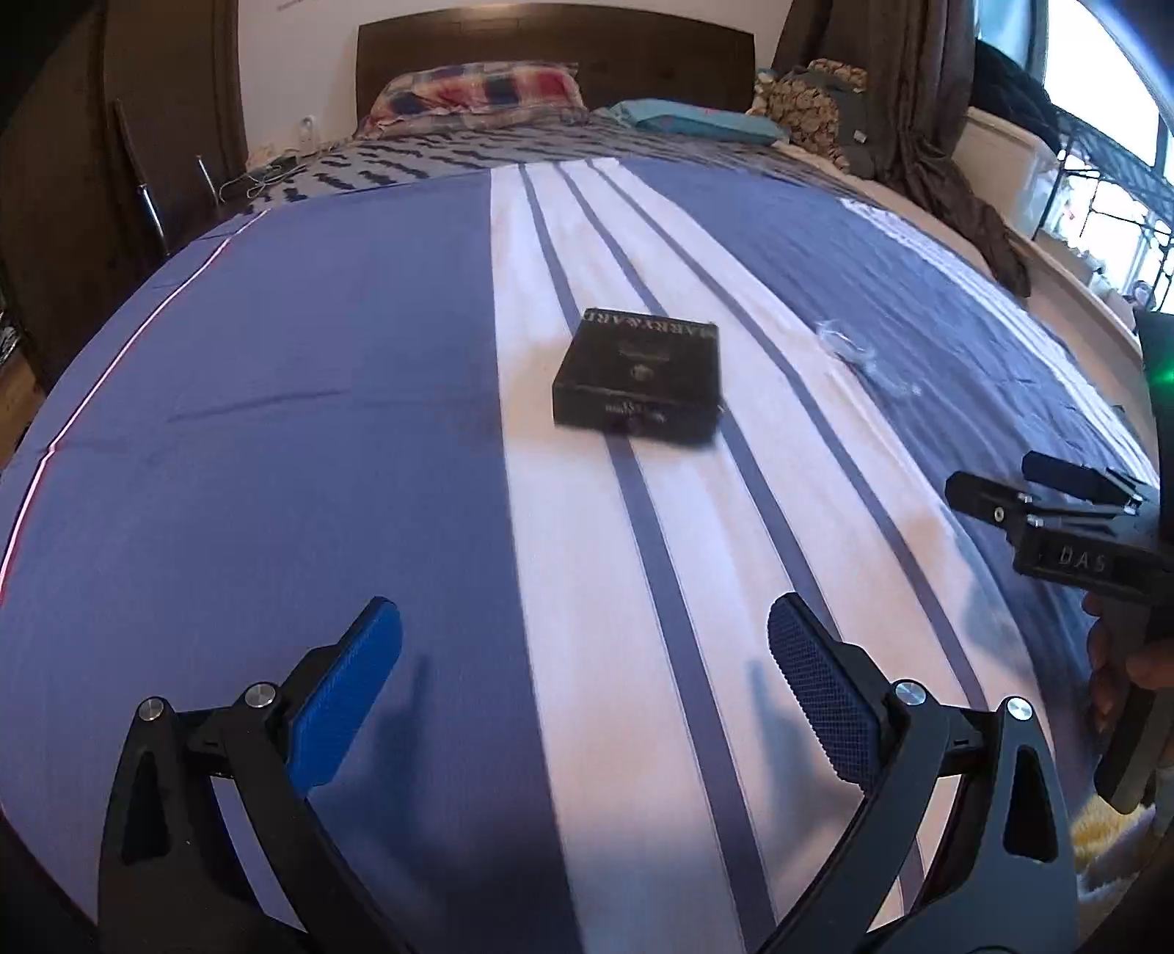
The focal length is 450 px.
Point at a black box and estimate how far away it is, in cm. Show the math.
Location: (646, 376)
Edge pixels: (561, 365), (720, 386)
Span in pixels = √((720 − 561)² + (386 − 365)²) = 160 px
Actual span ≈ 6.7 cm
Depth = focal length × actual span ÷ span in pixels = 450 × 6.7 ÷ 160 = 18.8 cm
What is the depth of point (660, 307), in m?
0.272
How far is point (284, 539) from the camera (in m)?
0.149
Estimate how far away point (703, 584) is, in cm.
14.8
